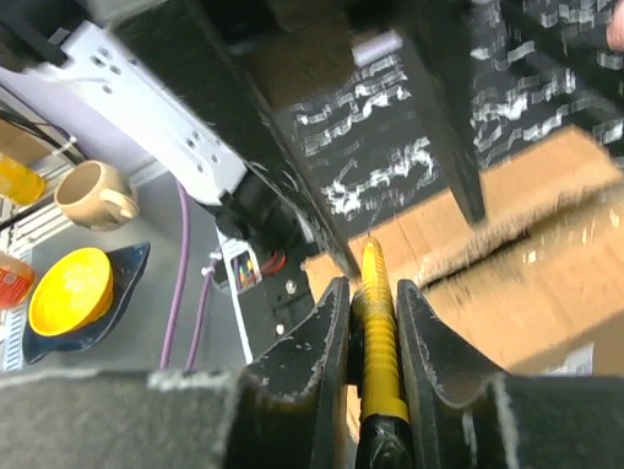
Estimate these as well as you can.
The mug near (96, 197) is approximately 11.5 centimetres in width.
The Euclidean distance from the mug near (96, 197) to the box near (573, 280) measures 65.8 centimetres.
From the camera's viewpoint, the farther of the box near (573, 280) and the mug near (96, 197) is the mug.
